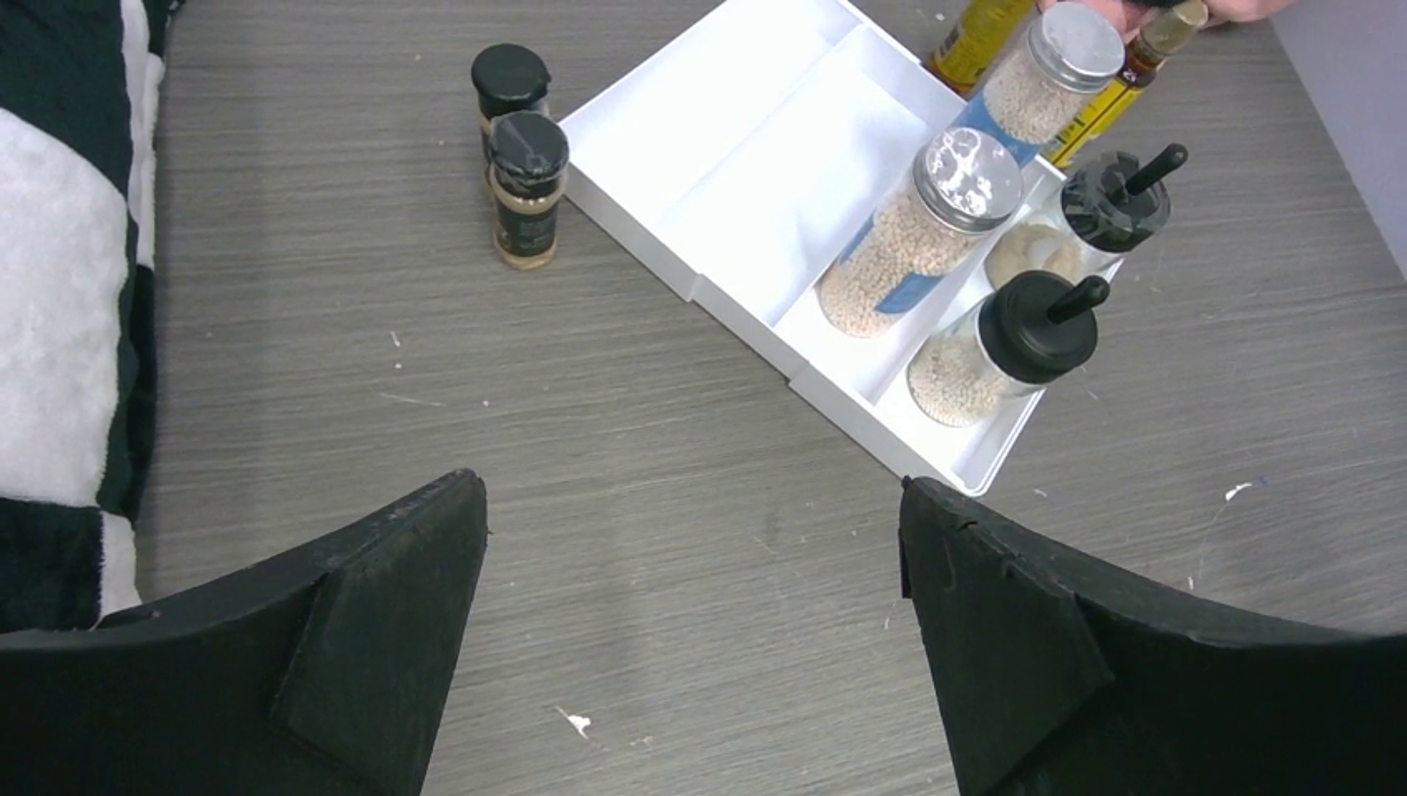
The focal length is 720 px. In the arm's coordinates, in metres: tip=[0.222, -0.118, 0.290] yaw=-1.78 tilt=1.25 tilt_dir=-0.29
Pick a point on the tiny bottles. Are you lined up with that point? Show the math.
Tiny bottles: pixel (530, 189)
Going straight down, the gripper lands at: (585, 607)
Gap right in the picture ≈ -0.048 m
Gap up in the picture ≈ 0.203 m
Picture right, in the arm's axes = (cos(yaw), sin(yaw)) = (cos(-1.78), sin(-1.78)) = (-0.208, -0.978)
Picture up, in the arm's axes = (-sin(yaw), cos(yaw)) = (0.978, -0.208)
Move = gap right × picture right + gap up × picture up = -0.048 × (-0.208, -0.978) + 0.203 × (0.978, -0.208) = (0.209, 0.005) m
Goal = tip + move = (0.222, -0.118) + (0.209, 0.005) = (0.431, -0.113) m
Distance to move = √(0.209² + 0.005²) = 0.209 m
Lined up (within 0.02 m)? 0.209 ≥ 0.02, so no
